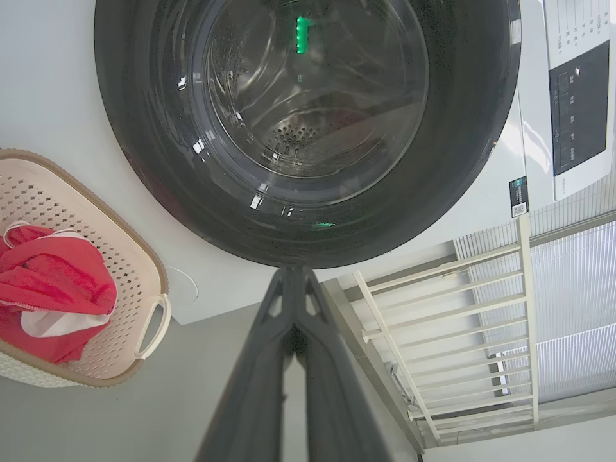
Range to the spot at x=68, y=330 (m)? Just the number.
0.349

hey which is further back, the spot at x=275, y=163 or the spot at x=503, y=42
spot at x=275, y=163

how much farther is the spot at x=183, y=285 compared to the spot at x=126, y=365
Measure in m. Just the number.
0.181

the depth at the spot at x=555, y=110 (m)? Just the number.
0.392

